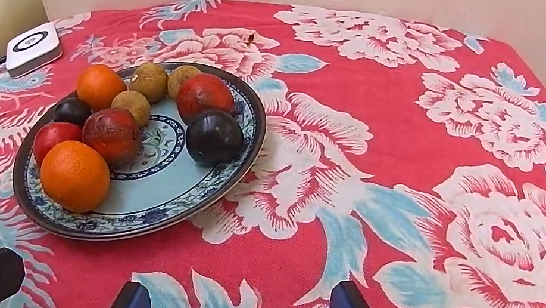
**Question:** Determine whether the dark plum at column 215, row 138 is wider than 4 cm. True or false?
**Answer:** false

